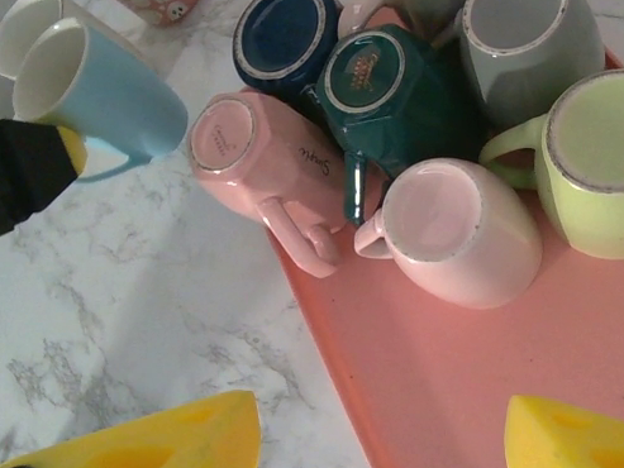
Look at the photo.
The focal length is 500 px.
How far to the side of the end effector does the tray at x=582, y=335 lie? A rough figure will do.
118 millimetres to the right
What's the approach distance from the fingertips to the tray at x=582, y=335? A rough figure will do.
173 millimetres
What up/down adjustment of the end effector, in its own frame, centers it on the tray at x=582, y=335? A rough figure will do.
111 millimetres down
